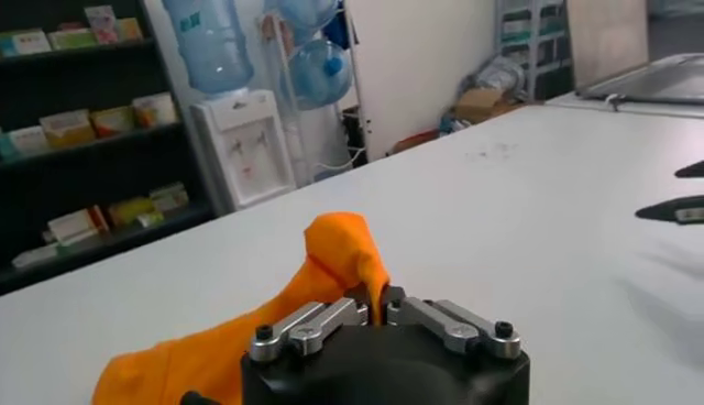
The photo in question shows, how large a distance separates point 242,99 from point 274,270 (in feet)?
3.861

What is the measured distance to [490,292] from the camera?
0.346m

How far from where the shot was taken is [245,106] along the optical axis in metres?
1.447

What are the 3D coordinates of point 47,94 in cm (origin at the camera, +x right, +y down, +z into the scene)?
(-122.0, -44.3, 141.9)

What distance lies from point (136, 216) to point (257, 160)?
571 mm

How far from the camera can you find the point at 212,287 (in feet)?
1.416

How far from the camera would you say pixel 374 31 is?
2063 millimetres

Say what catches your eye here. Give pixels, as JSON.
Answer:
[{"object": "orange cloth", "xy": [331, 270]}]

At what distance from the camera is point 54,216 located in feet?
5.004

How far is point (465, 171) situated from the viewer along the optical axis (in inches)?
24.33

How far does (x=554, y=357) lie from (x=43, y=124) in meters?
1.774

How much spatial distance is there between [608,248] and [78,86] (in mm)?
1843

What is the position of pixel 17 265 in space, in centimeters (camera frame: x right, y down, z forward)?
(-128.0, 22.6, 135.5)

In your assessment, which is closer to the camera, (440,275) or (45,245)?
(440,275)

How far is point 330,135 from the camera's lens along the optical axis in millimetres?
2092

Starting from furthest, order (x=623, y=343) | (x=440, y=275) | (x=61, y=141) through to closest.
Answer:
(x=61, y=141)
(x=440, y=275)
(x=623, y=343)

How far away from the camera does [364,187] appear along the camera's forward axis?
2.057ft

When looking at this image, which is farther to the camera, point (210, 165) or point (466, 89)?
point (466, 89)
